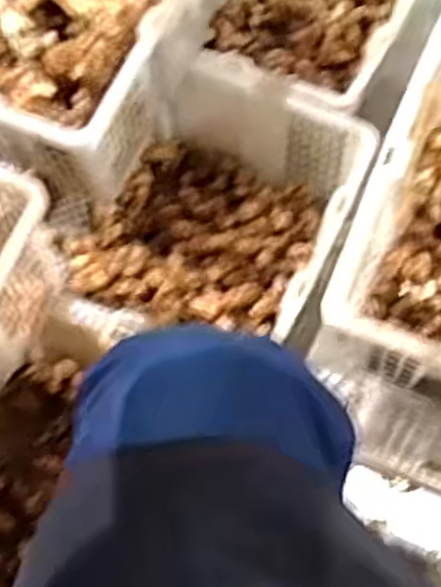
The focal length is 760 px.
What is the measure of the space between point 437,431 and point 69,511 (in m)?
0.44

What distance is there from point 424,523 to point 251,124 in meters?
0.53

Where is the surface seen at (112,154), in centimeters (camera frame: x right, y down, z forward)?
(-11.3, -14.7, 84.5)

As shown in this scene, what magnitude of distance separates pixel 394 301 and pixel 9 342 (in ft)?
1.24

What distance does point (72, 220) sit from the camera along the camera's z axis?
42.31 inches

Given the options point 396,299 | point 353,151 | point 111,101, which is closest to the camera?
point 396,299

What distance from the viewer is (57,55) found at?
2.706 feet

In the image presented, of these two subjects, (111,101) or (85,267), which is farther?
(85,267)

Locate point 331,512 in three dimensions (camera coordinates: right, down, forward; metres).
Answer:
(0.061, 0.121, 0.407)

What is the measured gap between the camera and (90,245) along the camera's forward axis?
1022mm

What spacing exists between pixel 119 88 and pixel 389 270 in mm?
320

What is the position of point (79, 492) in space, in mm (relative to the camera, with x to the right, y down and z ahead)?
(-79, 113, 430)

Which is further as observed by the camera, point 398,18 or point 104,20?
point 398,18

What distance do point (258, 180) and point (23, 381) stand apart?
1.326 feet

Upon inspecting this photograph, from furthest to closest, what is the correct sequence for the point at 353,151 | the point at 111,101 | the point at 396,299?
the point at 353,151
the point at 111,101
the point at 396,299

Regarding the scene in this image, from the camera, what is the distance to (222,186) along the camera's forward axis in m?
1.04

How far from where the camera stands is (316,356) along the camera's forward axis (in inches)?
37.66

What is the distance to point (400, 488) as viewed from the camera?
886mm

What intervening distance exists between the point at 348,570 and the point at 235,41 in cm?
86.8

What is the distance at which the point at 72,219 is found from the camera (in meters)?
1.07

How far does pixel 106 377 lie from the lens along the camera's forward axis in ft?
1.51

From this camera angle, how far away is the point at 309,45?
1071 millimetres
